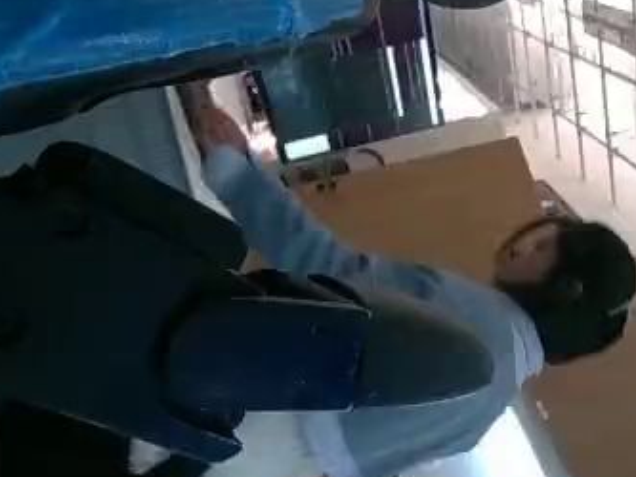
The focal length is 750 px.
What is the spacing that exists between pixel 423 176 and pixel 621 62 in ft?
4.986

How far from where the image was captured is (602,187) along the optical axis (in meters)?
4.643

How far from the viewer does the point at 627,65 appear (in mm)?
4240

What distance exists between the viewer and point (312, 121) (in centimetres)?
160.4

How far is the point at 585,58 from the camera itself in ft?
14.718

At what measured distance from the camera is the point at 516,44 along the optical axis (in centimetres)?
489.0

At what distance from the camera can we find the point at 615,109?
4.435m

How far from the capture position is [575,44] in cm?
456.8

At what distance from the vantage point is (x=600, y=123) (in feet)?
14.897

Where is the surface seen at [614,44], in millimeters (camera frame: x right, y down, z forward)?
(1772, -1158, 4270)

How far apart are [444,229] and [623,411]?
1299 mm

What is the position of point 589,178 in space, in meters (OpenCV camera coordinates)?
(1.755, -0.388, 4.703)
